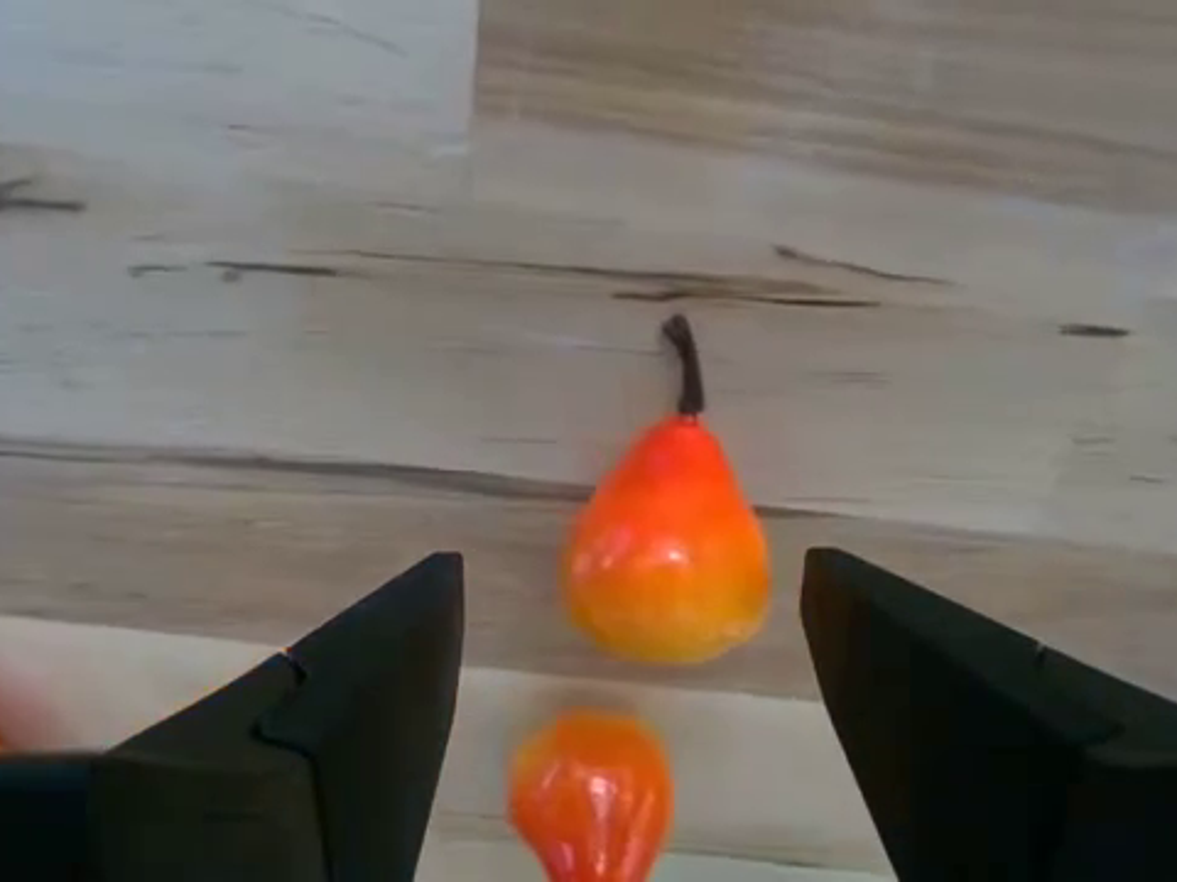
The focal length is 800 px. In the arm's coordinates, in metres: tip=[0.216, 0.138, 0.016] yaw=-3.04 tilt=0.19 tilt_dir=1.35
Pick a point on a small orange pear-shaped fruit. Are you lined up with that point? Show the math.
Small orange pear-shaped fruit: pixel (668, 545)
Where the gripper would land: (649, 574)
Offset right in the image ~ 0.002 m
Offset up in the image ~ 0.004 m
Image right, in the arm's axes = (cos(yaw), sin(yaw)) = (cos(-3.04), sin(-3.04)) = (-0.995, -0.101)
Image up, in the arm's axes = (-sin(yaw), cos(yaw)) = (0.101, -0.995)
Move = offset right * image right + offset up * image up = 0.002 * (-0.995, -0.101) + 0.004 * (0.101, -0.995) = (-0.002, -0.004) m
Target = tip + move = (0.216, 0.138) + (-0.002, -0.004) = (0.214, 0.134) m
Distance to move = sqrt((-0.002)**2 + (-0.004)**2) = 0.004 m
Lined up (within 0.02 m)? 0.004 < 0.02, so yes
